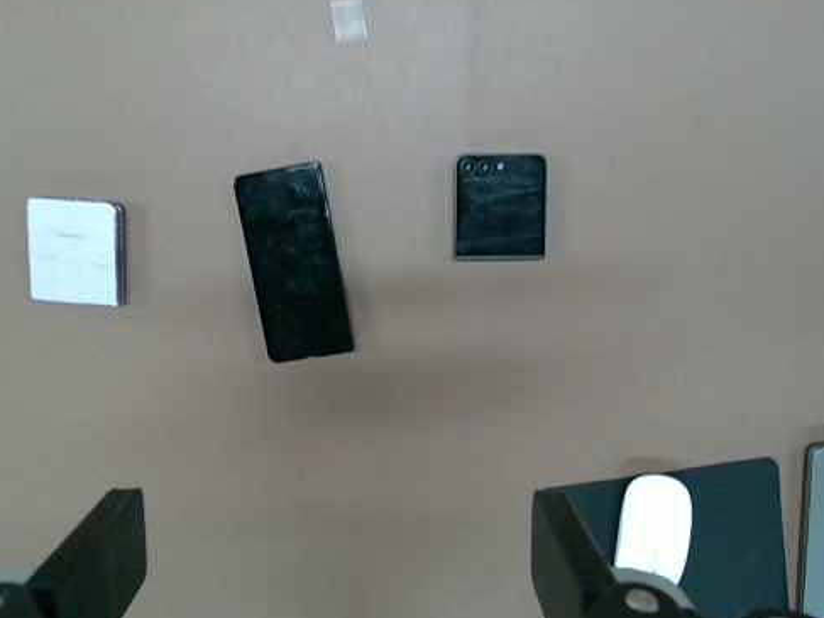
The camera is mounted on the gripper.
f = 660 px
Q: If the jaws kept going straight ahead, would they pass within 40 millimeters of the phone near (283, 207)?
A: No.
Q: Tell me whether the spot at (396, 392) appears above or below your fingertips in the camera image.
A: Above.
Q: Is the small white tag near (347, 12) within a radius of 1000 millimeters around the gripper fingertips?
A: Yes.
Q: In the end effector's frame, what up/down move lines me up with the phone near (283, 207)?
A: Up by 71 millimeters.
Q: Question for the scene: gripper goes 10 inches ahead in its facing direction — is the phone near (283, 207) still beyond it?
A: Yes.
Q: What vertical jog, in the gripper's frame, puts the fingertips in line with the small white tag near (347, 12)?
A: Up by 218 millimeters.
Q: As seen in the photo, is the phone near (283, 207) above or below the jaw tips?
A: Above.
